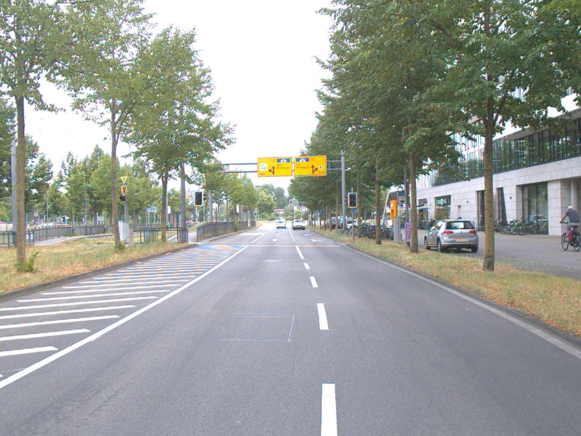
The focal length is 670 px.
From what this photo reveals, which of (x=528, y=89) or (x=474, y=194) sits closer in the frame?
(x=528, y=89)

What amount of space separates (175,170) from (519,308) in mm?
26487

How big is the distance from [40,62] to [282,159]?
148 feet

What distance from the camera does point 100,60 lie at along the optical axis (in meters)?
18.2

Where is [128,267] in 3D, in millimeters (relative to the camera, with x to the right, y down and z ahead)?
(-5322, 1555, 21775)

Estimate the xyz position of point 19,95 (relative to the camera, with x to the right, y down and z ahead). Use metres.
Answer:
(-6.36, -2.75, 15.62)

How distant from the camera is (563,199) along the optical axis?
1759 inches

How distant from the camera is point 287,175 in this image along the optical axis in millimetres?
61576

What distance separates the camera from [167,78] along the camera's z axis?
95.6 feet

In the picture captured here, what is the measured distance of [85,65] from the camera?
62.2ft

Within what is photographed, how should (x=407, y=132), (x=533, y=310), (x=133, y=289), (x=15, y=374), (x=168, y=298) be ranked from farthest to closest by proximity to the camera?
(x=407, y=132), (x=133, y=289), (x=168, y=298), (x=533, y=310), (x=15, y=374)

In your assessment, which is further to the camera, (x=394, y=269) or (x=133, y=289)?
(x=394, y=269)

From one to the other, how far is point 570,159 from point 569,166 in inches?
16.8

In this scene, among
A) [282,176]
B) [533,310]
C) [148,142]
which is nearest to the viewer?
[533,310]

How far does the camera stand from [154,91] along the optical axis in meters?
25.1

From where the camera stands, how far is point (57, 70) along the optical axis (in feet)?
56.2

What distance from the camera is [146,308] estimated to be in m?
11.5

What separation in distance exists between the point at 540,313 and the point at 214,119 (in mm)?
29426

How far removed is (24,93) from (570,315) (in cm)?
1283

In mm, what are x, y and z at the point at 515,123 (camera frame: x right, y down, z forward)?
(5757, -2313, 17056)

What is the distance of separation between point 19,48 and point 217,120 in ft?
73.4

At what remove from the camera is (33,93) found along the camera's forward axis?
15.2 metres
